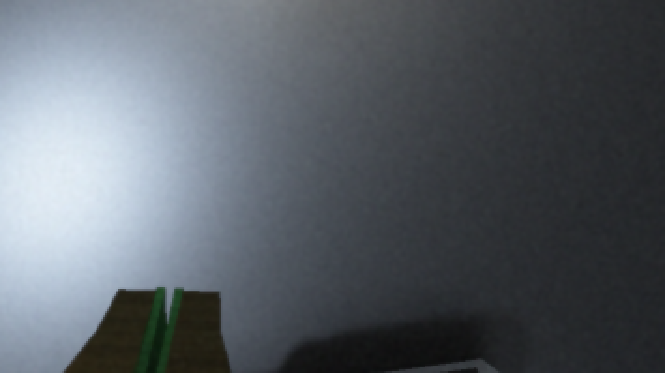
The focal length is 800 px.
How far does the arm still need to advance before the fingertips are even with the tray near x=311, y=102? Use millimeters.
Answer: 55 millimeters
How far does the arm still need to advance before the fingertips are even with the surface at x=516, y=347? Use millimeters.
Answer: 56 millimeters
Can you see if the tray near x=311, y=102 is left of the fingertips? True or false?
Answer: False
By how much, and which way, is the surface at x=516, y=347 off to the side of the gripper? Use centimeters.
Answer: Right 5.7 centimeters
